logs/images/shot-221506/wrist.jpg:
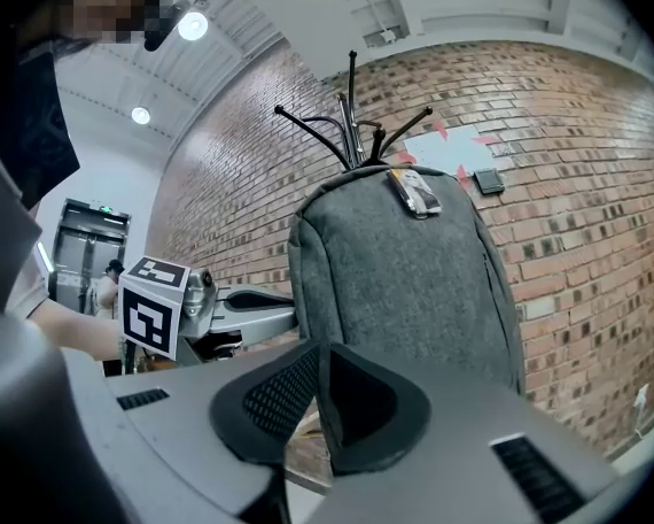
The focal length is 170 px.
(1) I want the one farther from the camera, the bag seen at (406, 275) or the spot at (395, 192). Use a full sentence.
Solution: Between the bag seen at (406, 275) and the spot at (395, 192), the object deeper in the scene is the spot at (395, 192).
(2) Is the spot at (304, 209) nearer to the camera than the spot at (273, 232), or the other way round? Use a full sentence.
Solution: Looking at the spot at (273, 232) and the spot at (304, 209), what sits nearer the lens is the spot at (304, 209).
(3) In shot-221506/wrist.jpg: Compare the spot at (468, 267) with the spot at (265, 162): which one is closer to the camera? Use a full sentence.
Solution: Checking the spot at (468, 267) against the spot at (265, 162), the one with less depth is the spot at (468, 267).
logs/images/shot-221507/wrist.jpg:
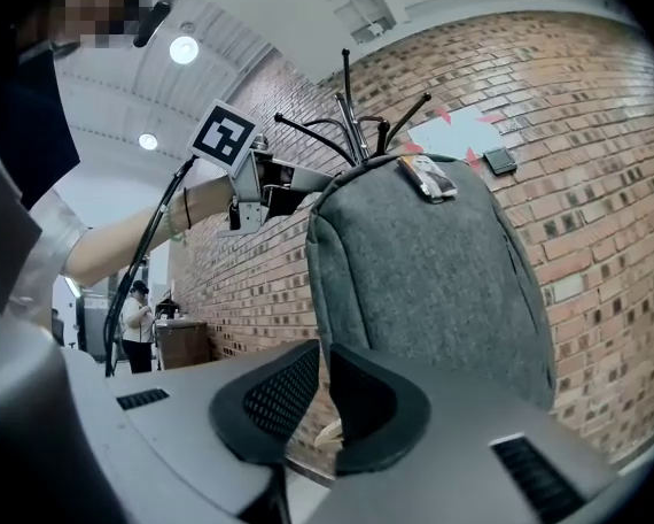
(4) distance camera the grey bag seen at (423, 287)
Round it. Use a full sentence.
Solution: The distance from the camera to the grey bag seen at (423, 287) is 5 inches.
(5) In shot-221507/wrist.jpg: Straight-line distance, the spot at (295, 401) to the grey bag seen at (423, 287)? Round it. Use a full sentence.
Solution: The segment joining the spot at (295, 401) and the grey bag seen at (423, 287) has a length of 5 inches.
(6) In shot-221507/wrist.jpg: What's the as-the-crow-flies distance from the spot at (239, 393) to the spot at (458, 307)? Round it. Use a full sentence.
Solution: The distance from the spot at (239, 393) to the spot at (458, 307) is 6 inches.
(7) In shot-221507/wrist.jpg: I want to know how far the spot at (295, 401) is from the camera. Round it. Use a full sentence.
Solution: The camera is separated from the spot at (295, 401) by 3 inches.
